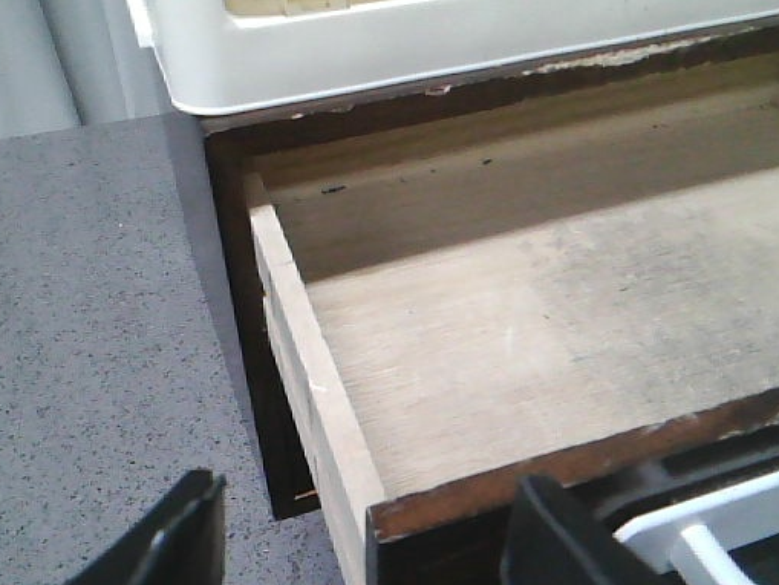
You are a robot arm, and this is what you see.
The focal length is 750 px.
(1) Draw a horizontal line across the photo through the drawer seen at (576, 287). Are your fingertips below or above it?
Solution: below
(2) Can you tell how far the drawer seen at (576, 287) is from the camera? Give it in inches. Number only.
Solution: 12.7
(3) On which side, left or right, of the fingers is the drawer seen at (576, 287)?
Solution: right
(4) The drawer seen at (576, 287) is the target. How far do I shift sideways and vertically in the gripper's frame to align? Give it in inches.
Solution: 3.6 right; 1.2 down
